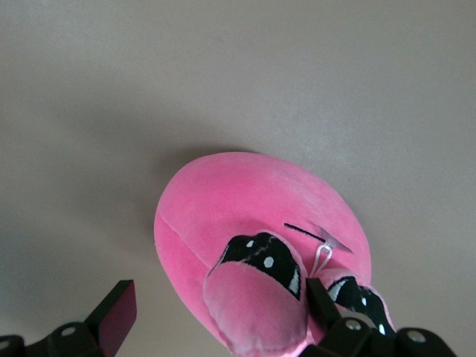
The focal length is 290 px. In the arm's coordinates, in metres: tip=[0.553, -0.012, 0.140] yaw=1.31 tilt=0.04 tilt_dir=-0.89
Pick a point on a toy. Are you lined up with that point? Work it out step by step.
Toy: at (238, 201)
Where the gripper would land: (220, 284)
Gap right in the picture ≈ 0.010 m
Gap up in the picture ≈ 0.044 m
Picture right, in the arm's axes = (cos(yaw), sin(yaw)) = (cos(1.31), sin(1.31)) = (0.258, 0.966)
Picture up, in the arm's axes = (-sin(yaw), cos(yaw)) = (-0.966, 0.258)
Move = gap right × picture right + gap up × picture up = 0.010 × (0.258, 0.966) + 0.044 × (-0.966, 0.258) = (-0.040, 0.021) m
Target = tip + move = (0.553, -0.012) + (-0.040, 0.021) = (0.513, 0.009) m
Distance to move = √((-0.040)² + 0.021²) = 0.045 m
Lined up (within 0.02 m)? 0.045 ≥ 0.02, so no
